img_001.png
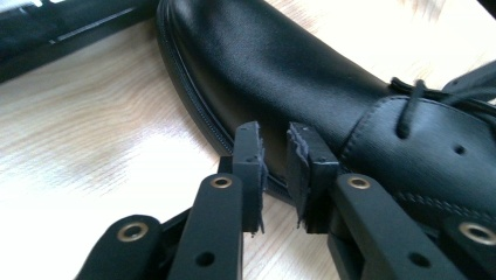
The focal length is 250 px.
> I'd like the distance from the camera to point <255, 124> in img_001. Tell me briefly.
Depth: 103 millimetres.
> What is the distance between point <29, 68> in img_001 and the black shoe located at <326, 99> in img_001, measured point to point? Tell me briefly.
Close to 156 millimetres.
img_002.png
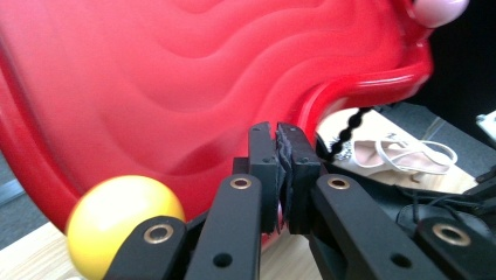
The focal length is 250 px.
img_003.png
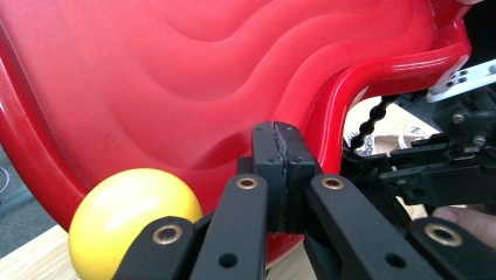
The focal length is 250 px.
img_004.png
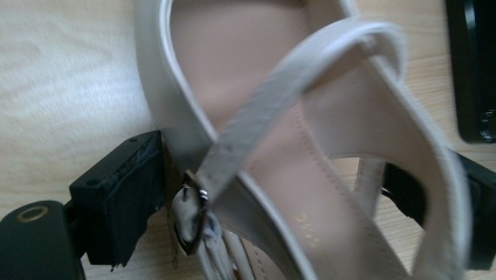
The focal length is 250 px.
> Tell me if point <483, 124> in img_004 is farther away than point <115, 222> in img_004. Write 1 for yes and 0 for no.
1
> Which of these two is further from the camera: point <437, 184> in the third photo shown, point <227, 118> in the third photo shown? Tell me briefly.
I think point <437, 184> in the third photo shown.
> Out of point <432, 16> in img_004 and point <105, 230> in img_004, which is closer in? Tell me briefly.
Point <105, 230> in img_004, by the look of it.
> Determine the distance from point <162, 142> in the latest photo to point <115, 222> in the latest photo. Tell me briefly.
Best guess: 36 millimetres.
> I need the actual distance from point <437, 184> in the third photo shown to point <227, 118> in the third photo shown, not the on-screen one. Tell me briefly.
roughly 165 millimetres
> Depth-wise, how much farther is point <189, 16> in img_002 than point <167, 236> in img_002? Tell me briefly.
It's 72 millimetres deeper.
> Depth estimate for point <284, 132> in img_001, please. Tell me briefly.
I'd say 123 millimetres.
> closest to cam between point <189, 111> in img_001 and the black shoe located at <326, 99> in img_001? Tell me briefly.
That would be the black shoe located at <326, 99> in img_001.
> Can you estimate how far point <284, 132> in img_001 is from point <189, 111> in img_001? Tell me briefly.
About 63 millimetres.
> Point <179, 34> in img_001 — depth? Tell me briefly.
It's about 147 millimetres away.
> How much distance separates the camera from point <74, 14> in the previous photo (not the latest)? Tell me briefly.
About 108 millimetres.
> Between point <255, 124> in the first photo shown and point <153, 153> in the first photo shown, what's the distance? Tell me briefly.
71 millimetres
